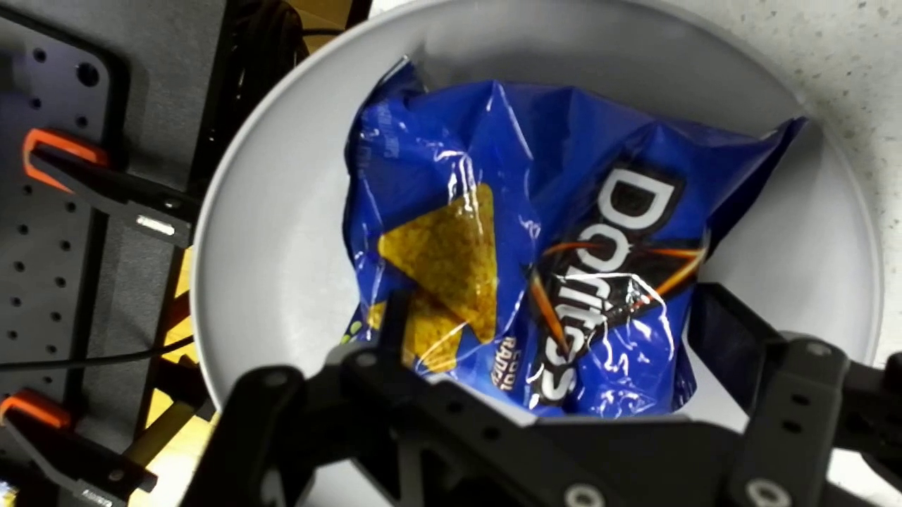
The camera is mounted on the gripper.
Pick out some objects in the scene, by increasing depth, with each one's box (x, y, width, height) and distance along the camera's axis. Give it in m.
- blue Doritos chip bag: [344, 64, 461, 353]; 0.163 m
- gray round bowl: [191, 0, 691, 506]; 0.218 m
- black orange clamp: [23, 129, 179, 119]; 0.269 m
- black perforated metal plate: [0, 9, 127, 394]; 0.305 m
- black orange clamp: [0, 389, 156, 118]; 0.326 m

